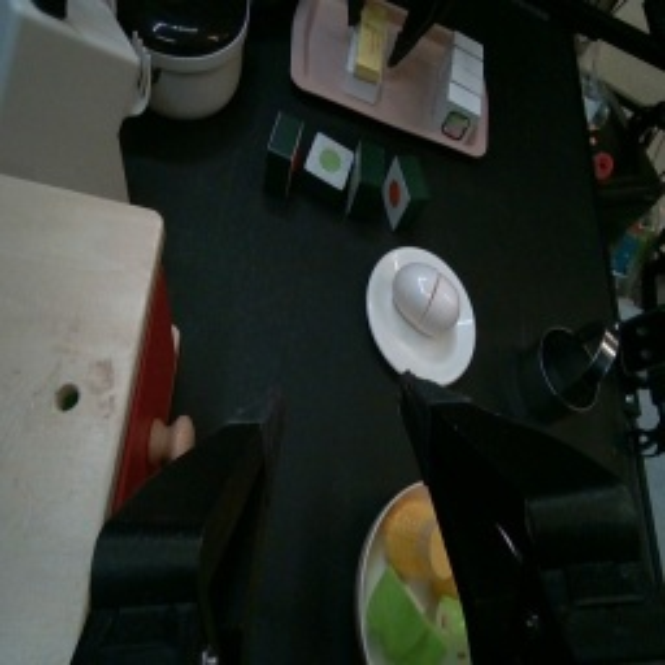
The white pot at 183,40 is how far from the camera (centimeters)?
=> The camera is 31.9 cm from the white pot at 183,40.
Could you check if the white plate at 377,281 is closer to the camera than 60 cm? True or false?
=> true
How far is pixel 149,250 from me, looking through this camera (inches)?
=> It's about 7.3 in away.
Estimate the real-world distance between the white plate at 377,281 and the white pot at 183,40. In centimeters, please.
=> It's about 21.3 cm.
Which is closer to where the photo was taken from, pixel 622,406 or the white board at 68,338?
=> The white board at 68,338 is nearer.
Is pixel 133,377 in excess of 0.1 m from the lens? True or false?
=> true
